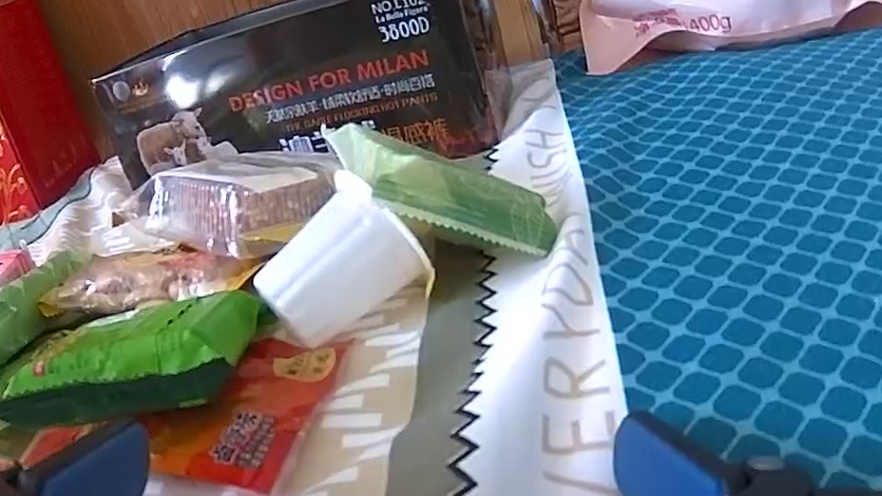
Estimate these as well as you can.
- If the light green packet near <454, 201> were packed so it is in the same image column as the orange-red packet near <264, 420>, would that mean pushing it right?
= no
- In a left-right mirrored copy of the photo, which side of the light green packet near <454, 201> is the orange-red packet near <264, 420> on, right or left?
= right
- If the black open box near <302, 73> were pushed sideways toward the image's middle, would it go left or right?
= right
